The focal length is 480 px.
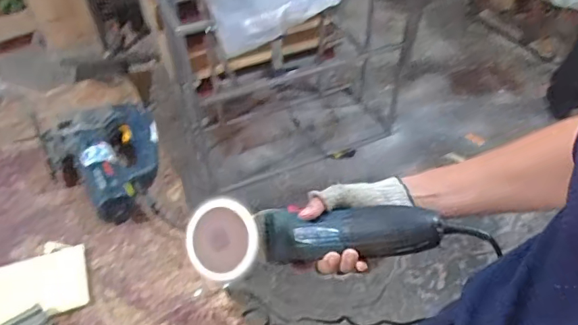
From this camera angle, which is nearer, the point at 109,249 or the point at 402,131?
the point at 109,249

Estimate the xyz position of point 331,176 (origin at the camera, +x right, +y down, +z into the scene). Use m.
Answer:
(0.156, 0.053, 1.738)

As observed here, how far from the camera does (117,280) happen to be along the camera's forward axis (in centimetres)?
71.0

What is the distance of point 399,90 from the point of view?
1953 mm

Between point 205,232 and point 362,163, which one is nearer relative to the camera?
point 205,232

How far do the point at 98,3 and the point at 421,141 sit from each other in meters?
1.408

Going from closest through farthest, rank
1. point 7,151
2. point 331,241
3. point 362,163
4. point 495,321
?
point 495,321
point 331,241
point 7,151
point 362,163

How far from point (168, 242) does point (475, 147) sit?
1.357 m

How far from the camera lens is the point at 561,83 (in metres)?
1.784

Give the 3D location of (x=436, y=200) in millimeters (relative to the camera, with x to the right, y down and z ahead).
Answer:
(166, 43, 538)

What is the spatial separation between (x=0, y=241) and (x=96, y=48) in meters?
1.614

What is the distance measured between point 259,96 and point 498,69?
1.023 meters

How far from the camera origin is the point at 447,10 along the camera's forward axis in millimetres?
2280

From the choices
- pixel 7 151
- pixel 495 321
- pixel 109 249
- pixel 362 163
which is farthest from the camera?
pixel 362 163

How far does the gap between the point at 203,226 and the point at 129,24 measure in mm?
1879

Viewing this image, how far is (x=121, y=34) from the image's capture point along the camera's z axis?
2.203 metres

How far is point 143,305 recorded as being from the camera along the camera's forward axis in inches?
26.42

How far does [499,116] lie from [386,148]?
0.477 m

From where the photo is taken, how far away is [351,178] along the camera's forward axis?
173.0 cm

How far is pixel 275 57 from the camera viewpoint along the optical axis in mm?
1983

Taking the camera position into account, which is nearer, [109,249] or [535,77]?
[109,249]

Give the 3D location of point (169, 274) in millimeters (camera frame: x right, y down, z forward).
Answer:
(-177, 167, 708)

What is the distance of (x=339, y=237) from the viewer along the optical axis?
52.1cm
